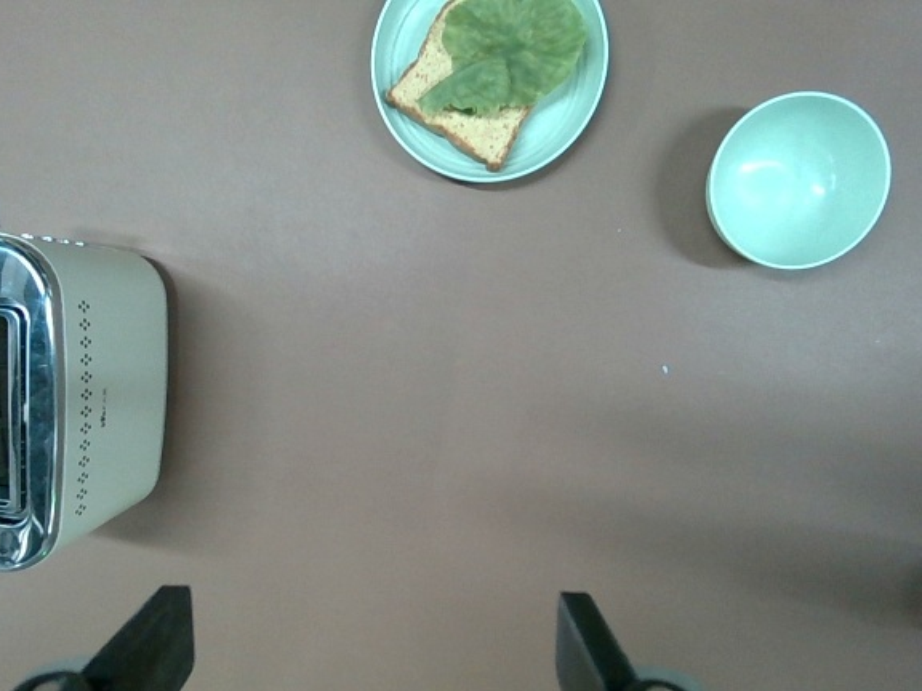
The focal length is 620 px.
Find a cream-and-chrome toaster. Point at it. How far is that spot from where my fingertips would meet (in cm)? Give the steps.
Where the fingertips would meet: pixel (375, 625), depth: about 16.4 cm
Cream-and-chrome toaster: pixel (48, 327), depth: about 43.4 cm
Forward = object depth - fingertip depth = 43.4 - 16.4 = 27.0 cm
Right of the fingertips: about -24.7 cm
Down from the fingertips: about -10.7 cm
Total distance = sqrt(forward^2 + right^2 + down^2) = sqrt(27.0^2 + (-24.7)^2 + (-10.7)^2) = 38.1 cm
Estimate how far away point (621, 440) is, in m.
0.58
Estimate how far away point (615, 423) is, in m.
0.58
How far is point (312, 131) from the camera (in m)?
0.57
